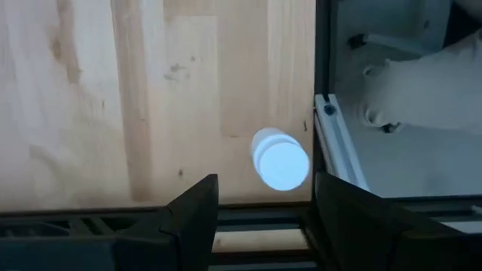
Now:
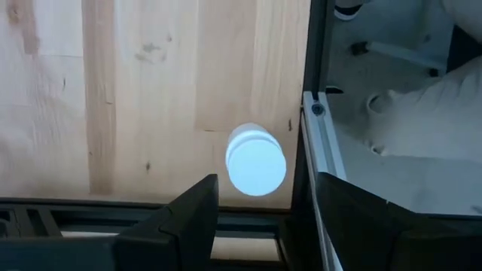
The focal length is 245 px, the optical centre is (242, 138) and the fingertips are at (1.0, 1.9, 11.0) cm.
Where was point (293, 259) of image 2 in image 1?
[320, 246]
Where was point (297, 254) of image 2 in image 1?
[321, 242]
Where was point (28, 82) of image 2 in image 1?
[73, 108]
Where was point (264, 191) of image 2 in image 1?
[289, 187]
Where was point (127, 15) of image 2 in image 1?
[155, 42]
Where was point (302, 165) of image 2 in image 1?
[319, 162]
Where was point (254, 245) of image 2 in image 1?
[282, 235]
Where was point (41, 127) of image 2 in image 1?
[86, 146]
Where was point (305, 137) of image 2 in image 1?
[320, 135]
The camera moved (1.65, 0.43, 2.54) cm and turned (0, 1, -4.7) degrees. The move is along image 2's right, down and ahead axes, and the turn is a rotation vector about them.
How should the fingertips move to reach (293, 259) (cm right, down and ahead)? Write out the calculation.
In image 1: (320, 246)
Lens distortion: small, but the point shifts too little to triangulate reliably
Depth by eye ≈ 18.5 cm
Right of the camera = (x - centre x) · depth / focal length = (293 - 242) · 18.5 / 245 = 3.9 cm
Down from the camera = (y - centre y) · depth / focal length = (259 - 138) · 18.5 / 245 = 9.1 cm
Offset = (right, down, depth) - fingertips = (3.9, 9.1, 18.5) - (1.0, 1.9, 11.0) = (2.9, 7.2, 7.5) cm
Between the fingers? no
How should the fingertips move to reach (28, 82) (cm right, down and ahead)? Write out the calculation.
In image 1: (73, 108)
Lens distortion: small
Corrected for the turn = (73, 108) rotated by (0, -1, 4.7) degrees = (70, 94)
Disparity in x = 70 - 28 = 42 px
Pixels from centre = 70 - 242 = -172 px
Depth = (focal length · move right - pixels from centre · move ahead) / disparity = (245 · 1.65 - (-172) · 2.54) / 42 = (404.25 - (-436.88)) / 42 = 841.13 / 42 = 20.0 cm
Right of the camera ≈ -17.7 cm
Down from the camera ≈ -4.6 cm
Offset = (right, down, depth) - fingertips = (-17.7, -4.6, 20.0) - (1.0, 1.9, 11.0) = (-18.7, -6.5, 9.0) cm
Between the fingers? no
